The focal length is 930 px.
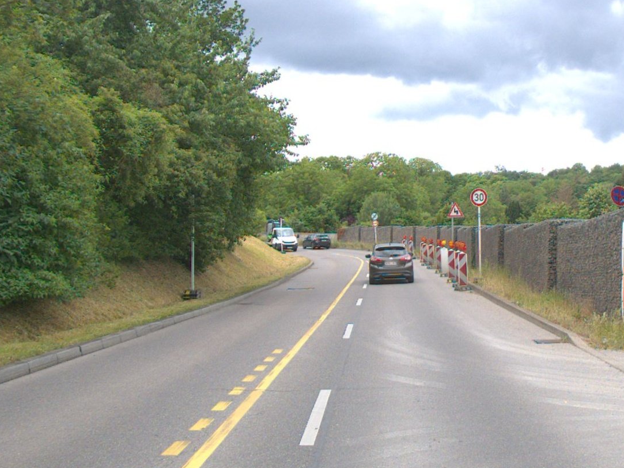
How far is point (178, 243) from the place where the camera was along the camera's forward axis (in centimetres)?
3111

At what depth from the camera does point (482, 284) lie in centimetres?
3068

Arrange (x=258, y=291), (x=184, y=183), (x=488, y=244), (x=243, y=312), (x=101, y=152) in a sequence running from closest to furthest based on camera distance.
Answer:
(x=101, y=152) < (x=243, y=312) < (x=184, y=183) < (x=258, y=291) < (x=488, y=244)

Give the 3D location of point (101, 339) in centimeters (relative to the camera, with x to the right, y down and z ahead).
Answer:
(-333, 160, 1517)

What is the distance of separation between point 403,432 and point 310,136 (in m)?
25.6

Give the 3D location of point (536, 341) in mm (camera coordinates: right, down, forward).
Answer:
(3669, 1676, 14953)

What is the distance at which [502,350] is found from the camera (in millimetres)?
13852

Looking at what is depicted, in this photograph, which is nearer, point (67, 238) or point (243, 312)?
point (67, 238)

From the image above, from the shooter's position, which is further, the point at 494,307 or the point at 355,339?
the point at 494,307

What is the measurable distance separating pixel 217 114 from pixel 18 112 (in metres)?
12.1

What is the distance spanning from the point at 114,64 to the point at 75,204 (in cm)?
1042

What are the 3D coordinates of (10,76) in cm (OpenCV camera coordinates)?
(-507, -253, 1632)

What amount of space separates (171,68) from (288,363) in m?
18.0

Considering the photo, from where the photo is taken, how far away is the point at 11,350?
13130 millimetres

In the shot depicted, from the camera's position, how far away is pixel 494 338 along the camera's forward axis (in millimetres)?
15624

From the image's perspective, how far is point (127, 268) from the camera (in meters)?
26.3

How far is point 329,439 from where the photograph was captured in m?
7.63

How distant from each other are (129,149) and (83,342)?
7.17 m

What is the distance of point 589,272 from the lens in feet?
59.5

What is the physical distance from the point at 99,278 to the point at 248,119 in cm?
894

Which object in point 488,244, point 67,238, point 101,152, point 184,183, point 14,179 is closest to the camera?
point 14,179

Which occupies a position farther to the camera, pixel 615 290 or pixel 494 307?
pixel 494 307

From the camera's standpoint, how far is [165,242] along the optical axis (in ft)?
97.4
